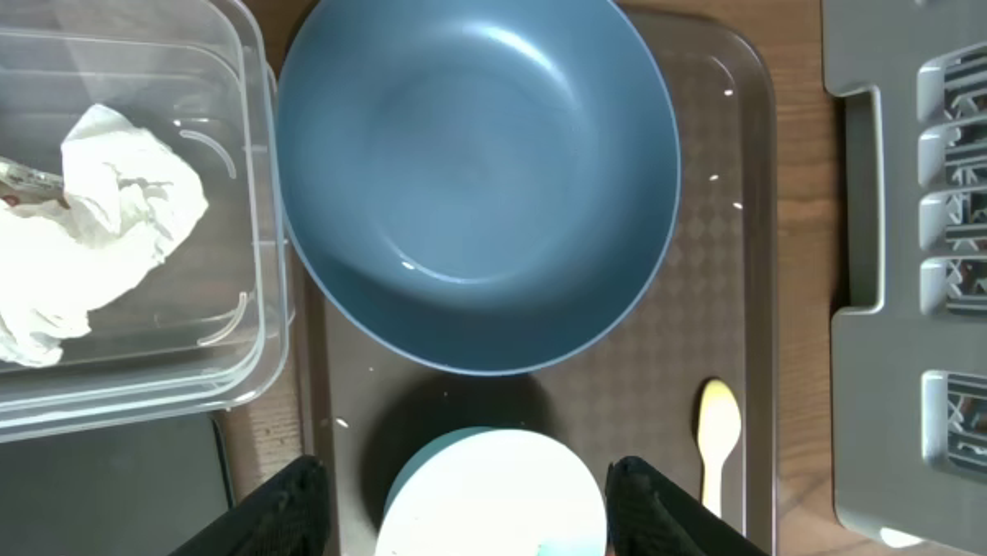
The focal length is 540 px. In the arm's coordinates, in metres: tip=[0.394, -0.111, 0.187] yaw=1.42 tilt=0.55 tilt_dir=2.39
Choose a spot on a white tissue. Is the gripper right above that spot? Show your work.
White tissue: at (41, 261)
Spot straight below the gripper: (344, 356)
Offset right in the picture ≈ -0.111 m
Offset up in the picture ≈ 0.044 m
Picture right, in the arm's axes = (cos(yaw), sin(yaw)) = (cos(1.42), sin(1.42)) = (0.150, 0.989)
Picture up, in the arm's axes = (-sin(yaw), cos(yaw)) = (-0.989, 0.150)
Move = offset right · picture right + offset up · picture up = -0.111 · (0.150, 0.989) + 0.044 · (-0.989, 0.150) = (-0.060, -0.103) m
New position = tip + move = (0.394, -0.111) + (-0.060, -0.103) = (0.334, -0.214) m
Length of the move = √((-0.060)² + (-0.103)²) = 0.119 m
Lined up (within 0.02 m)? 0.119 ≥ 0.02, so no
